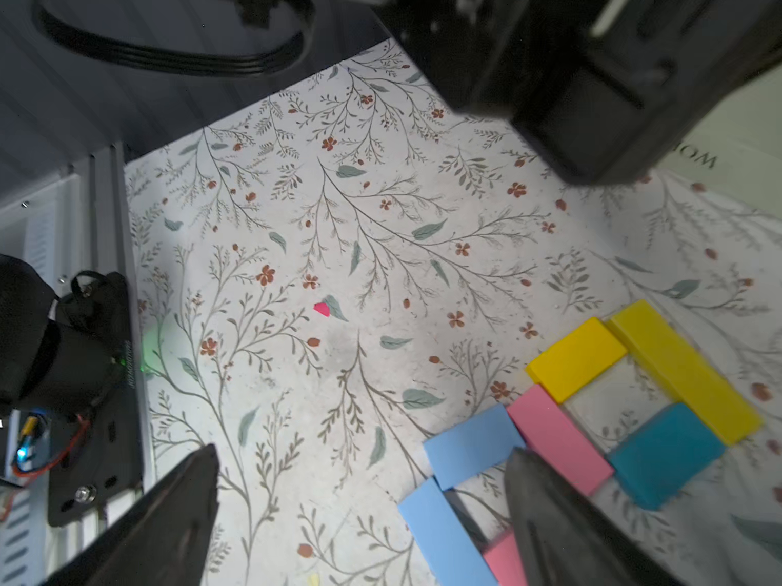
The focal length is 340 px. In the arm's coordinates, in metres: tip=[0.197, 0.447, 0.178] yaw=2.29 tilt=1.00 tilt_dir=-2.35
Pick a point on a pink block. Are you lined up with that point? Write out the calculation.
Pink block: at (555, 439)
Where the gripper would land, going straight down: (398, 483)
Offset right in the picture ≈ 0.102 m
Offset up in the picture ≈ 0.022 m
Picture right, in the arm's axes = (cos(yaw), sin(yaw)) = (cos(2.29), sin(2.29)) = (-0.659, 0.752)
Picture up, in the arm's axes = (-sin(yaw), cos(yaw)) = (-0.752, -0.659)
Move = offset right × picture right + offset up × picture up = 0.102 × (-0.659, 0.752) + 0.022 × (-0.752, -0.659) = (-0.084, 0.062) m
Target = tip + move = (0.197, 0.447) + (-0.084, 0.062) = (0.113, 0.509) m
Distance to move = √((-0.084)² + 0.062²) = 0.104 m
Lined up (within 0.02 m)? 0.104 ≥ 0.02, so no
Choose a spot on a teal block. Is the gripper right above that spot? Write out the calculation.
Teal block: at (662, 453)
Where the gripper would land, going straight down: (398, 483)
Offset right in the picture ≈ 0.160 m
Offset up in the picture ≈ 0.014 m
Picture right, in the arm's axes = (cos(yaw), sin(yaw)) = (cos(2.29), sin(2.29)) = (-0.659, 0.752)
Picture up, in the arm's axes = (-sin(yaw), cos(yaw)) = (-0.752, -0.659)
Move = offset right × picture right + offset up × picture up = 0.160 × (-0.659, 0.752) + 0.014 × (-0.752, -0.659) = (-0.116, 0.111) m
Target = tip + move = (0.197, 0.447) + (-0.116, 0.111) = (0.081, 0.558) m
Distance to move = √((-0.116)² + 0.111²) = 0.161 m
Lined up (within 0.02 m)? 0.161 ≥ 0.02, so no
